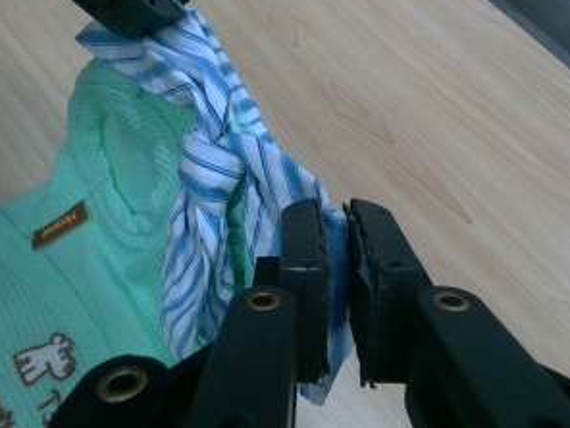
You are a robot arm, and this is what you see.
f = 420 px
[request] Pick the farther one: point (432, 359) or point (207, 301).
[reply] point (207, 301)
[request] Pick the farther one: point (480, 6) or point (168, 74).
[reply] point (480, 6)
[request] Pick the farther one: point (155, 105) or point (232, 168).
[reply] point (155, 105)
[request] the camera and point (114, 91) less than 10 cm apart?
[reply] no
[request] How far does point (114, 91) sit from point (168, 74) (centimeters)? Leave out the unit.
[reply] 5.0
